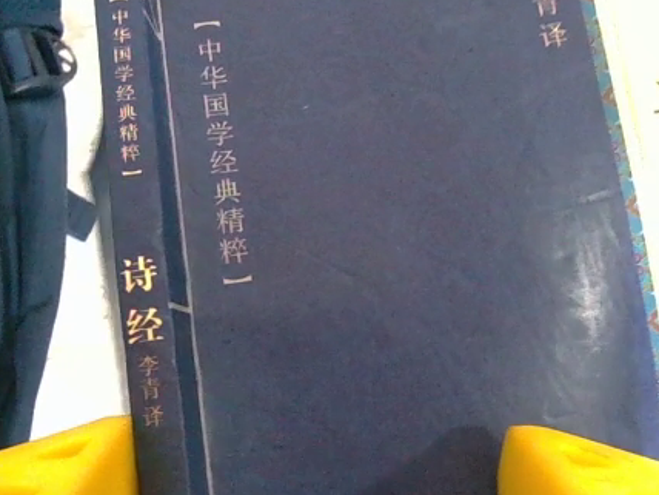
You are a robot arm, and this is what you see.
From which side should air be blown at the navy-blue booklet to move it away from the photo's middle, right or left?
left

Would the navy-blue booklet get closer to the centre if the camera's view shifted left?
no

